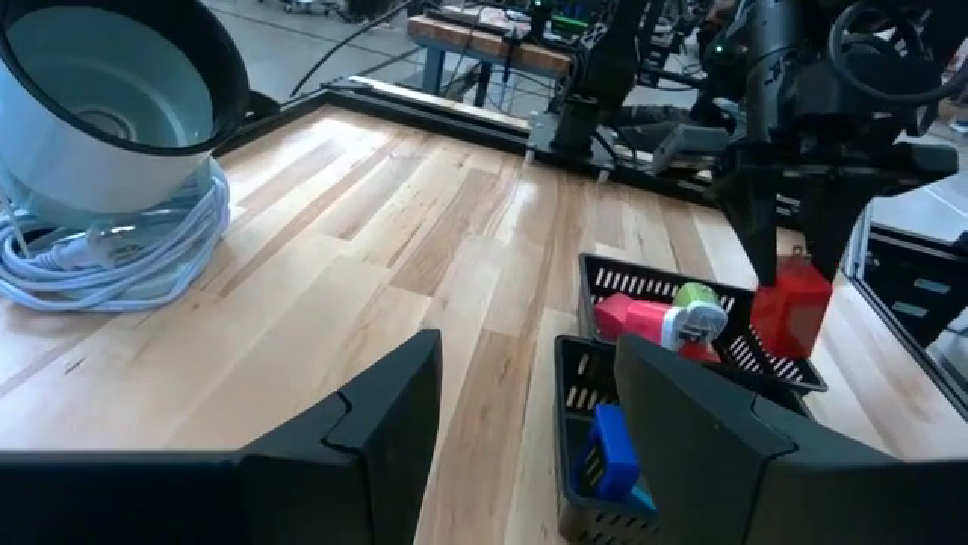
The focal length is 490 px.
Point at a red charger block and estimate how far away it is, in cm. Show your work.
Pixel: (791, 302)
Opposite edges: (773, 355), (805, 259)
Apparent size = √((805 - 773)² + (355 - 259)²) = 101 px
Physical size ≈ 7.0 cm
Depth = focal length · physical size / apparent size = 490 · 7.0 / 101 = 34.0 cm
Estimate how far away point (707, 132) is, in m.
0.336
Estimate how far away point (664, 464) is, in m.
0.084
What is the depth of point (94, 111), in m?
0.308
